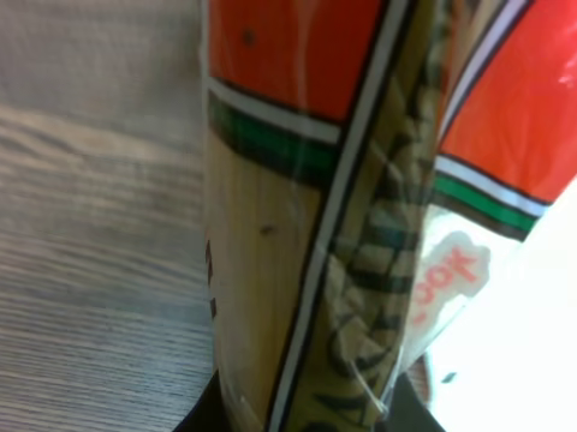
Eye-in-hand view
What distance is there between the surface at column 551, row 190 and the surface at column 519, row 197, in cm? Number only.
1.4
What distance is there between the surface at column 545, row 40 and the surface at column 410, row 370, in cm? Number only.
15.5
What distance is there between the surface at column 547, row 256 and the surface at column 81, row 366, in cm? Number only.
22.3
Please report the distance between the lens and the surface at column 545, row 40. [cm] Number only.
15.7
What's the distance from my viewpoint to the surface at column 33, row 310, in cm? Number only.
17.7
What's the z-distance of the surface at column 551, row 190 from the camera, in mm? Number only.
168
